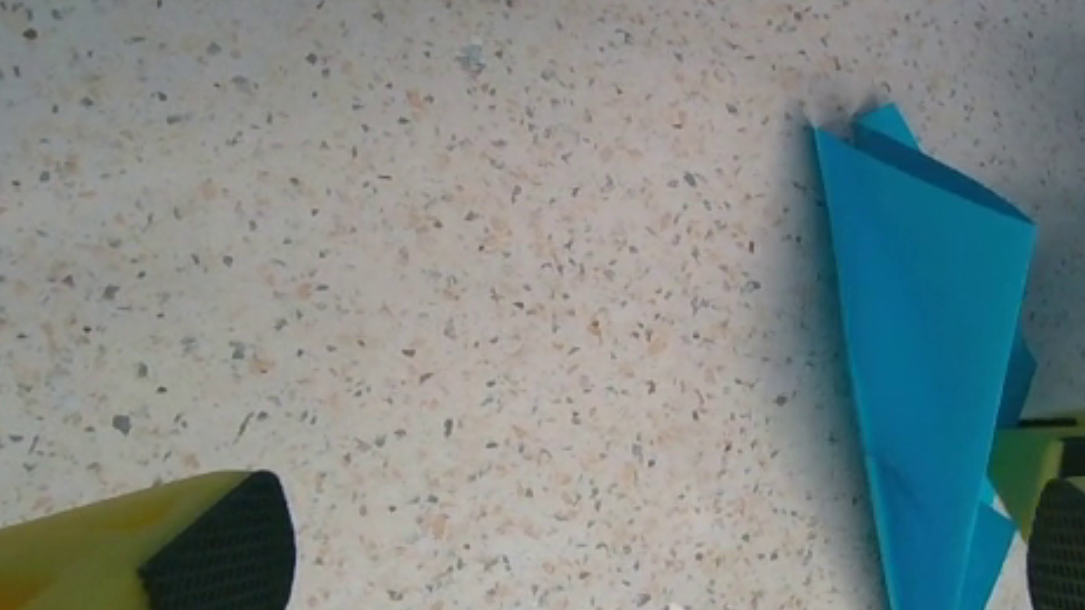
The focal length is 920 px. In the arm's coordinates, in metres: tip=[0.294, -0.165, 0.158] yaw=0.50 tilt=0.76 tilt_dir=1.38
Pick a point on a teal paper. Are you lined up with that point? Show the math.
Teal paper: at (931, 247)
Going straight down, the gripper lands at: (348, 373)
Error right in the image: about 0.154 m
Error up in the image: about 0.032 m
Image right, in the arm's axes = (cos(yaw), sin(yaw)) = (cos(0.50), sin(0.50)) = (0.878, 0.479)
Image up, in the arm's axes = (-sin(yaw), cos(yaw)) = (-0.479, 0.878)
Move = error right * image right + error up * image up = 0.154 * (0.878, 0.479) + 0.032 * (-0.479, 0.878) = (0.120, 0.102) m
Goal = tip + move = (0.294, -0.165) + (0.120, 0.102) = (0.414, -0.063) m
Length of the move = sqrt(0.120^2 + 0.102^2) = 0.157 m
Lined up (within 0.02 m)? 0.157 >= 0.02, so no
